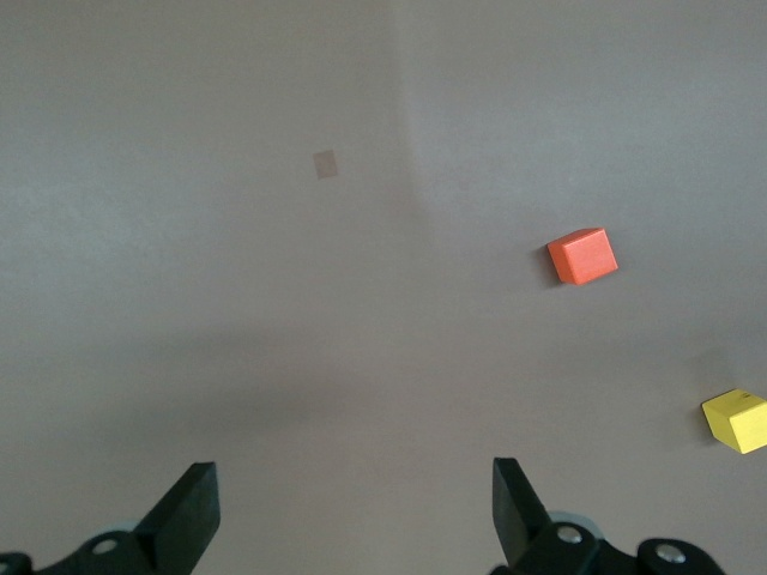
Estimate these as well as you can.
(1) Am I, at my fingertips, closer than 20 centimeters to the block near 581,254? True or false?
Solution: false
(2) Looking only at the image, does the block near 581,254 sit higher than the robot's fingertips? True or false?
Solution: true
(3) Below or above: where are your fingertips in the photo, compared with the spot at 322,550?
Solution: above
